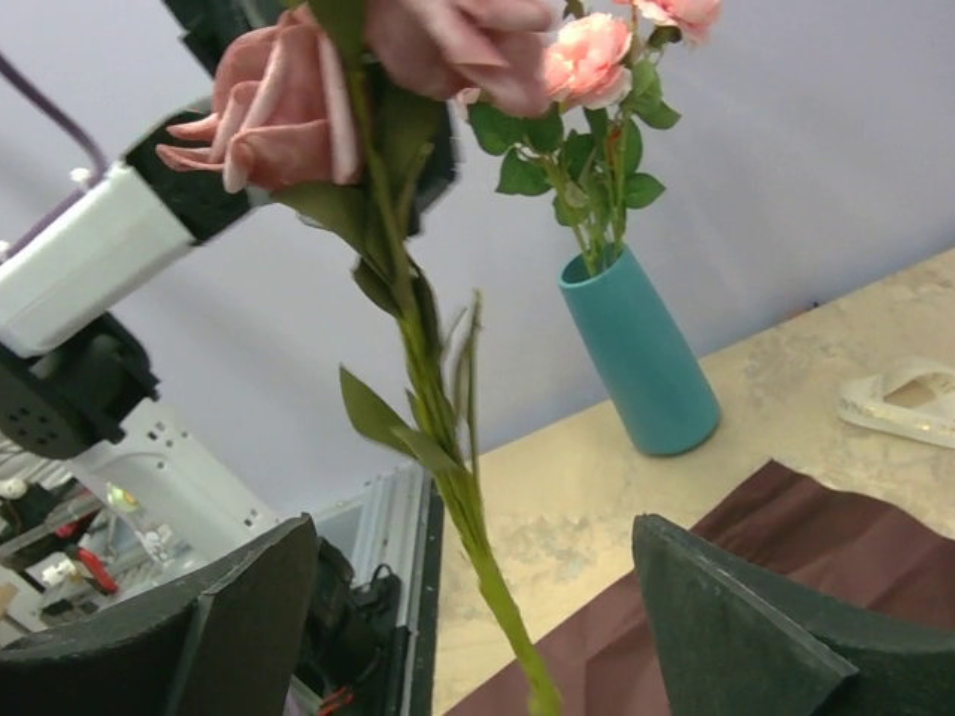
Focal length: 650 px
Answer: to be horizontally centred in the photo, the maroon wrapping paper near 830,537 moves left.
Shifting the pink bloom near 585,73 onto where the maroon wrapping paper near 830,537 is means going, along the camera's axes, 0.192 m to the right, 0.339 m down and 0.032 m forward.
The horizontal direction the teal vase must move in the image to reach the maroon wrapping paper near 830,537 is right.
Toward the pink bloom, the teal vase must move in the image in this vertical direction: up.
